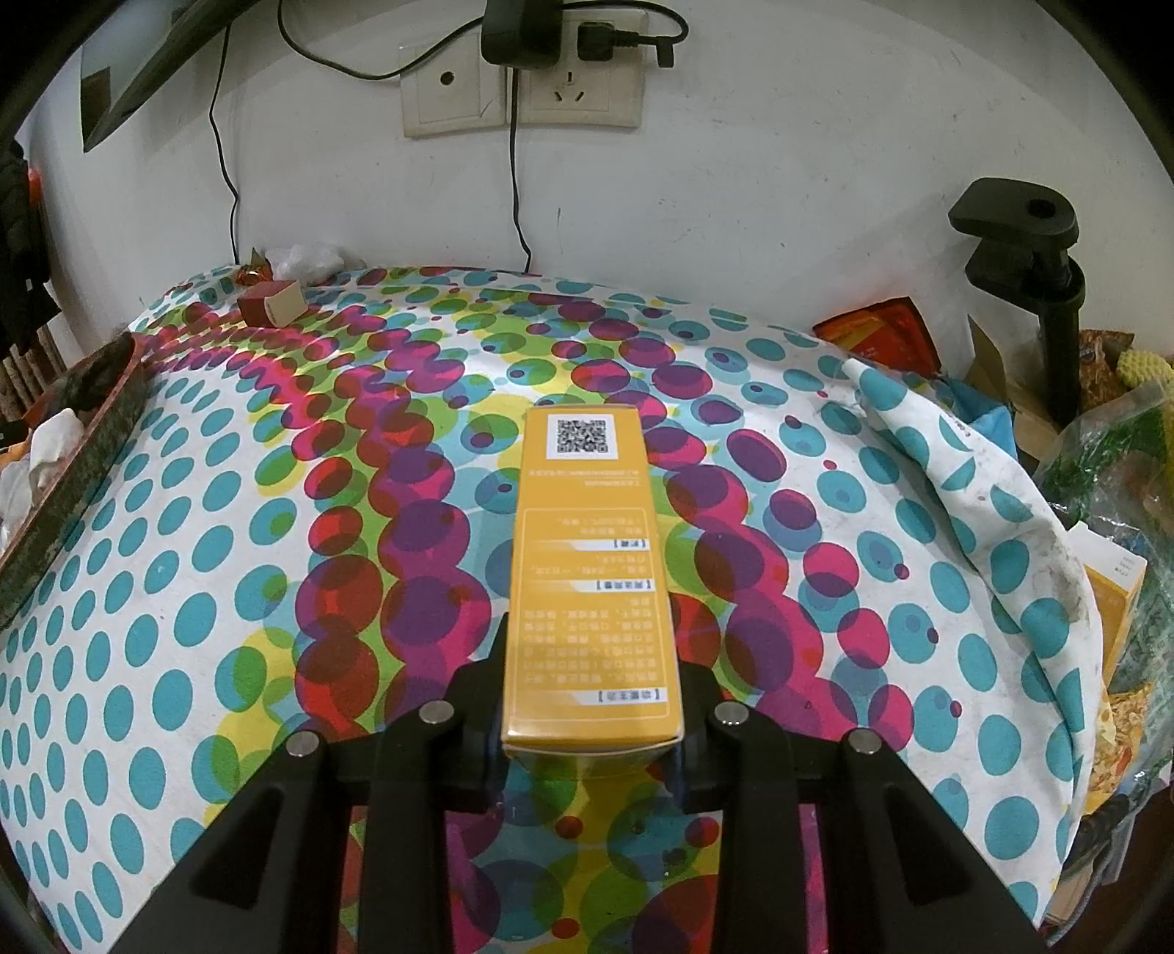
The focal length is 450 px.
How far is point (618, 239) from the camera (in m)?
0.260
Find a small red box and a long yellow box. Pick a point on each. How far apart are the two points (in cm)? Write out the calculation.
Small red box: at (270, 301), depth ≈ 24.9 cm
Long yellow box: at (591, 558), depth ≈ 8.8 cm
Gap in the image plane ≈ 27.9 cm
Depth gap = 24.9 - 8.8 = 16.1 cm
Distance = sqrt(gap in the image plane^2 + depth gap^2) = sqrt(27.9^2 + 16.1^2) = 32.2 cm
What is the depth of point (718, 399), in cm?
20.4
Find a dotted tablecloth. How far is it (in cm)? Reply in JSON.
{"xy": [221, 514], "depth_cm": 15.6}
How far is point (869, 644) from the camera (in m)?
0.124
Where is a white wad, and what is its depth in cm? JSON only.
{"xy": [305, 259], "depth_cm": 29.5}
